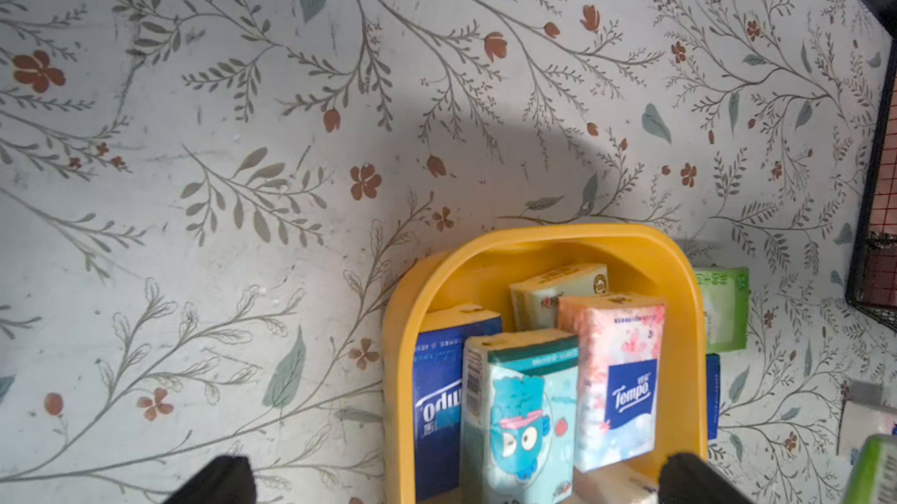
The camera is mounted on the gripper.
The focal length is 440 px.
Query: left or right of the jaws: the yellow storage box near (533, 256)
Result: Right, I think.
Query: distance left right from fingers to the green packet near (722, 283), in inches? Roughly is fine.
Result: 7 in to the right to line up with the green packet near (722, 283).
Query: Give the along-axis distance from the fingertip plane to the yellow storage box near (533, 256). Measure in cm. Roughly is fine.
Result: I'd say 15 cm.
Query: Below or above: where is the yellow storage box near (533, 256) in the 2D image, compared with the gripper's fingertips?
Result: The yellow storage box near (533, 256) appears above the gripper's fingertips in the 2D image.
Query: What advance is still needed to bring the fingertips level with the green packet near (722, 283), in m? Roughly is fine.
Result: 0.17 m or so.
